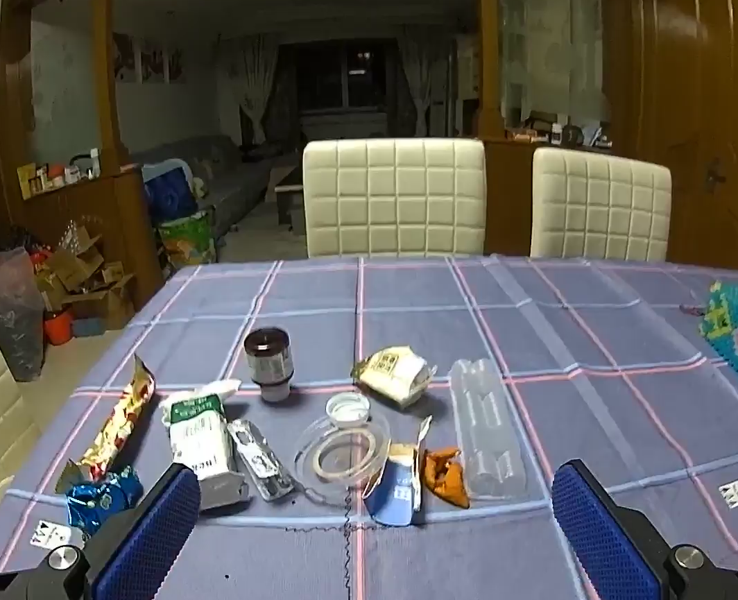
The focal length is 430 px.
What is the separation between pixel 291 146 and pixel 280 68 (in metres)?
1.209

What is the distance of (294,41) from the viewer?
5129 mm

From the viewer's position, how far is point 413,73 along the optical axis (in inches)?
207.52

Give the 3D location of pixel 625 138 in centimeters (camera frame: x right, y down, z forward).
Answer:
(135.5, -91.2, 188.7)

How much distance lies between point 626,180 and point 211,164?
4706 mm

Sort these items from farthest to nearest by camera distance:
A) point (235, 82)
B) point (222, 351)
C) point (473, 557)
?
point (235, 82), point (222, 351), point (473, 557)

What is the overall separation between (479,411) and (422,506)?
0.353ft

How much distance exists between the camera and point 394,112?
5.697m

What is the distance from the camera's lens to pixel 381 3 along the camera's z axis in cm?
435.5

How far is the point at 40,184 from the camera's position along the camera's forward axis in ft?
6.818

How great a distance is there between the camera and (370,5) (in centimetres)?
452.4

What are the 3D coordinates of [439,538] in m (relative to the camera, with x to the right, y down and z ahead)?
(0.050, 0.168, 0.267)

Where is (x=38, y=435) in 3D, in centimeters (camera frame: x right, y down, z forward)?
(-67.7, 24.9, 64.6)

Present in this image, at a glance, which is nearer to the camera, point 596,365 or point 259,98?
point 596,365

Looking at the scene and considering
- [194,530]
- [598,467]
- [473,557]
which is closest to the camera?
[473,557]

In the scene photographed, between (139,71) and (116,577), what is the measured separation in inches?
181.61

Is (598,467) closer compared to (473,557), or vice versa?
(473,557)

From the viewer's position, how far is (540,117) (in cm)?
229.9

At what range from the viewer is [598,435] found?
346mm

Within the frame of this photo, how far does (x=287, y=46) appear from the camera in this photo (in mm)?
5248

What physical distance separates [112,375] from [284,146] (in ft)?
19.493

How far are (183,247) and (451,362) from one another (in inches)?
101.43

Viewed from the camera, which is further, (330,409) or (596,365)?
(596,365)
